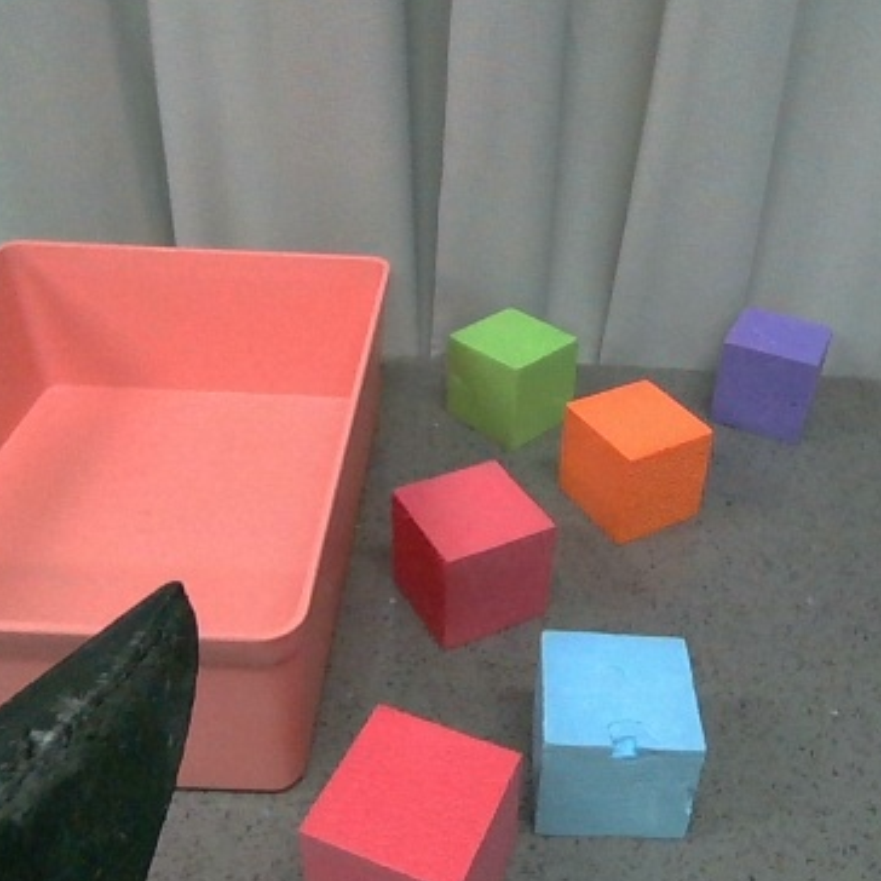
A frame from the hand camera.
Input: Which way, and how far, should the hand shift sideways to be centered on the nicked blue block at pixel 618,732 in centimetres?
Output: 3.3 cm right
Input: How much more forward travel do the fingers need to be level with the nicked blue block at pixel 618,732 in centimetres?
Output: ~18.3 cm
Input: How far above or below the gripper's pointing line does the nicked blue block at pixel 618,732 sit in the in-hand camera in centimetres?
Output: 20.9 cm down
